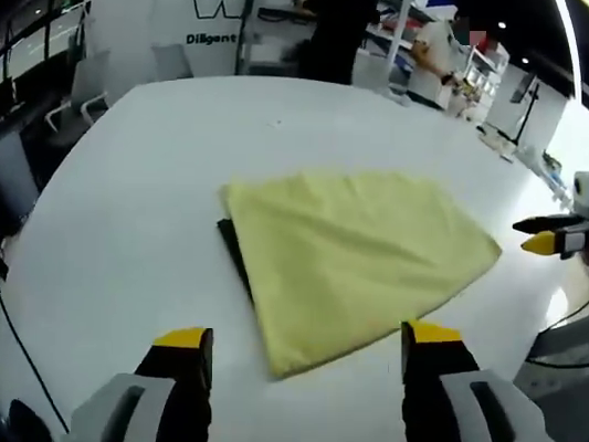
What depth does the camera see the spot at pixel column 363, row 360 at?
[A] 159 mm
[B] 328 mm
[A]
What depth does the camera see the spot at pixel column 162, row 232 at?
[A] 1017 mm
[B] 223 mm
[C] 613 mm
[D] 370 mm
[B]
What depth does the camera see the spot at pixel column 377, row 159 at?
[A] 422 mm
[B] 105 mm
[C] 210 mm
[A]
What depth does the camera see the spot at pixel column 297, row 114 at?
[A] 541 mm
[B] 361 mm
[A]
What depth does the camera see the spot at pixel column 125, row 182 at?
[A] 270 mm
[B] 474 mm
[A]
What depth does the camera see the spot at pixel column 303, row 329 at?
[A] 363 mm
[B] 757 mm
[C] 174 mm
[C]
